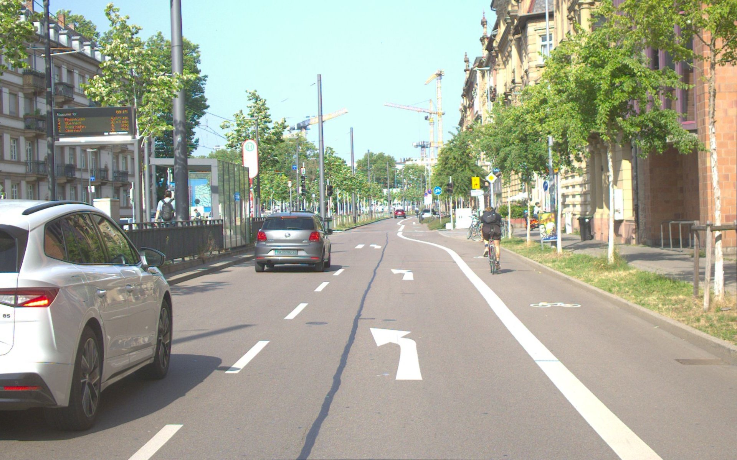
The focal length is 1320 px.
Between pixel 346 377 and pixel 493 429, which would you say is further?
pixel 346 377

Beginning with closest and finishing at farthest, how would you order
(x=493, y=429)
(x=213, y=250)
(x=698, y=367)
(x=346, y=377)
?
1. (x=493, y=429)
2. (x=346, y=377)
3. (x=698, y=367)
4. (x=213, y=250)

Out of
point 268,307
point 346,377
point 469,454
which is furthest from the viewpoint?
point 268,307

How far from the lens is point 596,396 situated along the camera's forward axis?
1098 centimetres

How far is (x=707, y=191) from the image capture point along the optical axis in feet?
128

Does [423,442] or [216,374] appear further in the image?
[216,374]

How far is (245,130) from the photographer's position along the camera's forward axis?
50.5 m

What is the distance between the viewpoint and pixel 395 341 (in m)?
15.3

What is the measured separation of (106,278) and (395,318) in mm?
9272

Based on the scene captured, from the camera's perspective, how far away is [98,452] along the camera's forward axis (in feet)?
27.6

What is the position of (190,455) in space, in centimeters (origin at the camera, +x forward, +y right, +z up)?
(826, -110, -144)

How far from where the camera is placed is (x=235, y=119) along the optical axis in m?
50.8

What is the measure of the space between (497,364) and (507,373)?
2.29 feet

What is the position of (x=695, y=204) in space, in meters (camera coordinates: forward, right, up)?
(40.57, 10.17, 0.64)

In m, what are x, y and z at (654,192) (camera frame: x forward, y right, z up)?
(41.69, 9.15, 1.05)

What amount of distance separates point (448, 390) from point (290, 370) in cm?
207

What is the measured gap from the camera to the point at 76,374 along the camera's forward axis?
8479 millimetres

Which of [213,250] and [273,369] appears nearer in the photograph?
[273,369]

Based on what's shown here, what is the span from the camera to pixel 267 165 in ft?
156

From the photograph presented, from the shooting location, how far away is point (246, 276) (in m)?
29.5

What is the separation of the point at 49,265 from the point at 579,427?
3859mm

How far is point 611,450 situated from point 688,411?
189cm

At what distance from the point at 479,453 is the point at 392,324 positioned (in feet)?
30.1
